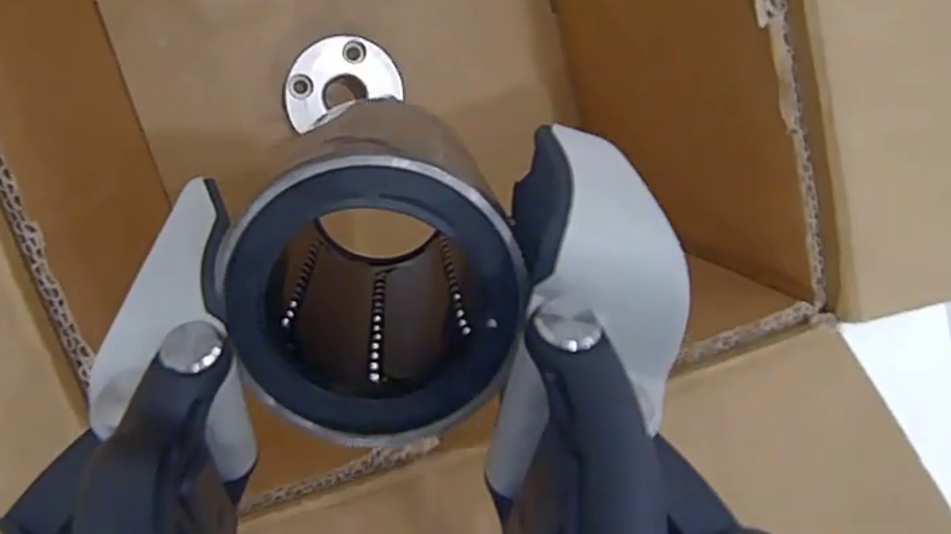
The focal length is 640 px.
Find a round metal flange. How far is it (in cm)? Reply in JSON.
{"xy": [351, 62], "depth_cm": 29.8}
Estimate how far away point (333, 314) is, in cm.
12.6
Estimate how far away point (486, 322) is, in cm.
10.4
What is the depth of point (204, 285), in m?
0.10
